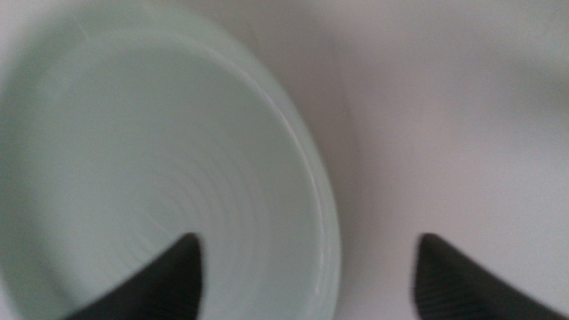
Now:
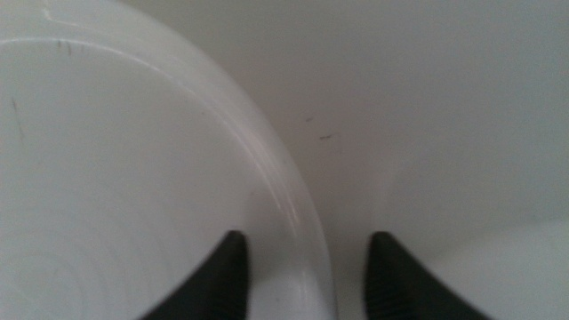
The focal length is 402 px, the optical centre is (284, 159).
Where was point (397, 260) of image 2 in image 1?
on the gripper
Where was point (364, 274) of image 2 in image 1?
on the gripper
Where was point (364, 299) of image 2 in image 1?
on the gripper
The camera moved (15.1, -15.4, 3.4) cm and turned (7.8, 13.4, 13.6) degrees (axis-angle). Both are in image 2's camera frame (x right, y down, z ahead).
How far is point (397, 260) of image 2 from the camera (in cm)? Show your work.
Match in image 1: it moves with the camera, so can't triangulate
Estimated depth ≈ 9.8 cm
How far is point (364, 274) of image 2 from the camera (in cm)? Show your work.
Match in image 1: it moves with the camera, so can't triangulate
Estimated depth ≈ 12.2 cm
